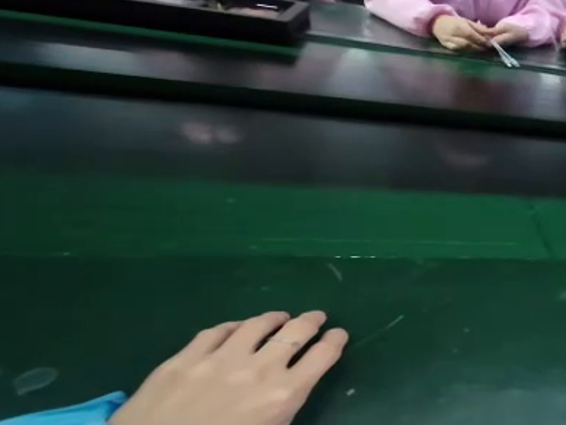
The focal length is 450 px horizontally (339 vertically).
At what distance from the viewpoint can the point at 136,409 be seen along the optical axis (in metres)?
0.230

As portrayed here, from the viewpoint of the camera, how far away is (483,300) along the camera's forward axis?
0.290 meters

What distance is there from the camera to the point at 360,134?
4.250ft

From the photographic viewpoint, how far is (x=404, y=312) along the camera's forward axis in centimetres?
29.3
